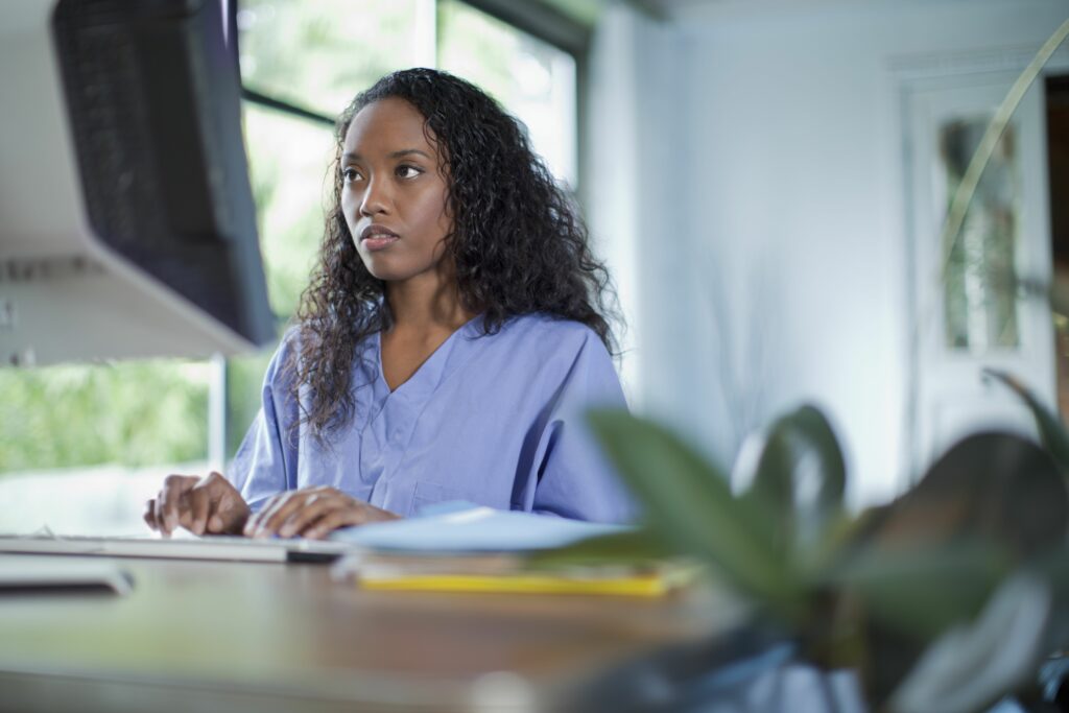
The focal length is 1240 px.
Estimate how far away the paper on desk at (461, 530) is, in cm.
82.6
